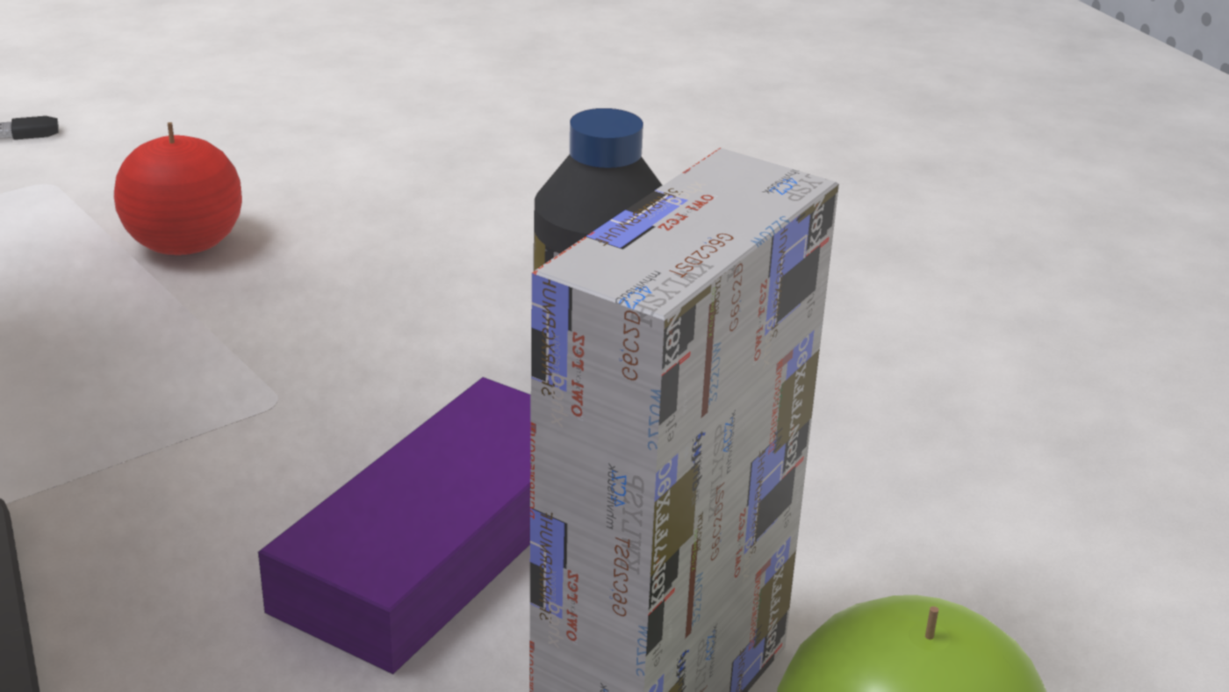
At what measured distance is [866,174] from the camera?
35.14 inches

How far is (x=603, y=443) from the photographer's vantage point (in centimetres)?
42.7

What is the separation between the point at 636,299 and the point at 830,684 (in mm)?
130

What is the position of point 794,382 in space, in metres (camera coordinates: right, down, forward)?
(0.054, 0.011, 0.486)

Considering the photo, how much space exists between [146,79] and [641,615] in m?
0.647

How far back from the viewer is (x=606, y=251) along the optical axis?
424 millimetres

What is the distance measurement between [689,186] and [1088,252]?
424 mm

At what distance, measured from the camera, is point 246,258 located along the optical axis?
0.787 meters

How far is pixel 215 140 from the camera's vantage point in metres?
0.903

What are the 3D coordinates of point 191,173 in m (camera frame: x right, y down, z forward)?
(-0.199, -0.081, 0.756)

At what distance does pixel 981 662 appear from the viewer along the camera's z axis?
17.69 inches

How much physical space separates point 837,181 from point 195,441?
1.295 feet

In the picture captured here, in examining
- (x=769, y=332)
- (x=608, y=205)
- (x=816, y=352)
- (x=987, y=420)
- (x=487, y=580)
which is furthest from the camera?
(x=987, y=420)

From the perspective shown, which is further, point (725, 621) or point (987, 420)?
point (987, 420)

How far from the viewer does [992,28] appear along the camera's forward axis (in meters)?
1.097

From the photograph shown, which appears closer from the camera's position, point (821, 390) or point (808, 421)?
point (808, 421)

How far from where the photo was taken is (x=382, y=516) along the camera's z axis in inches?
22.41
